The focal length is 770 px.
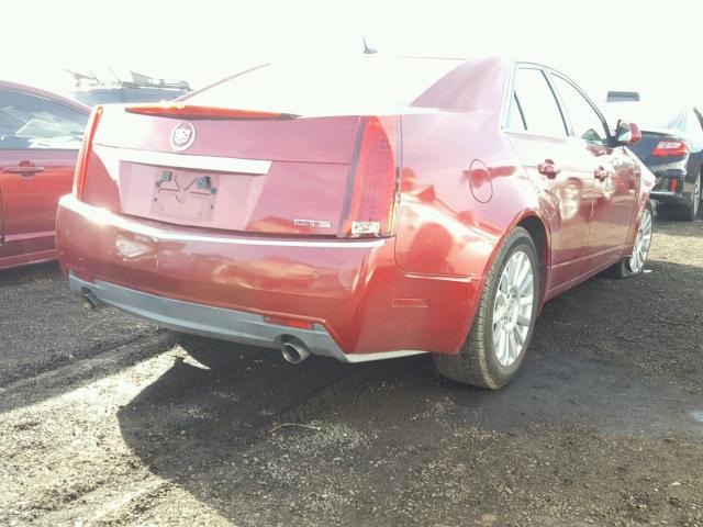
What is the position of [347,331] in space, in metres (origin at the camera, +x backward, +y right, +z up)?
(-2.77, -0.01, -0.24)

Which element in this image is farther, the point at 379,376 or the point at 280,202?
the point at 379,376

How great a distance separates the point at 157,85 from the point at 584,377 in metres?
8.63

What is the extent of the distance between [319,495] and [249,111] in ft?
4.65

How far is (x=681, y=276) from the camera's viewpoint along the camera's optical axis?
20.8ft

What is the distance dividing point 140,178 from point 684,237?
7.14m

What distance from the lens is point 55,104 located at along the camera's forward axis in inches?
234

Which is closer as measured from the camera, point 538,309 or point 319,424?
point 319,424

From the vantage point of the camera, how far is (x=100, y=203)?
325cm

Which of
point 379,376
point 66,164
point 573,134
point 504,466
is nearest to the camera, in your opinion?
point 504,466

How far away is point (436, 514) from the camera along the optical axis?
2.44m

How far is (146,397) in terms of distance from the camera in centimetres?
334

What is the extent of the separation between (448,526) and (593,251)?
2.77 meters

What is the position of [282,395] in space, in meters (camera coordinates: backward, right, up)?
(-3.40, -0.30, -0.58)

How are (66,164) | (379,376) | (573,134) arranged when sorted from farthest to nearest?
1. (66,164)
2. (573,134)
3. (379,376)

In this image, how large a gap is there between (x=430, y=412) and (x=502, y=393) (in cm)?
44

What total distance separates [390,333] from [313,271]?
0.40 metres

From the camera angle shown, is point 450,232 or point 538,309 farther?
point 538,309

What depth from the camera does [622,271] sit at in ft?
20.0

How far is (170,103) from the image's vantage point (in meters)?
3.16

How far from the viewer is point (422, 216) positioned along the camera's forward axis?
2857 mm

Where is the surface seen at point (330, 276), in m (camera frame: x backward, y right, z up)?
(-2.71, -0.08, -0.04)

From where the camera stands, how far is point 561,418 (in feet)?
10.7
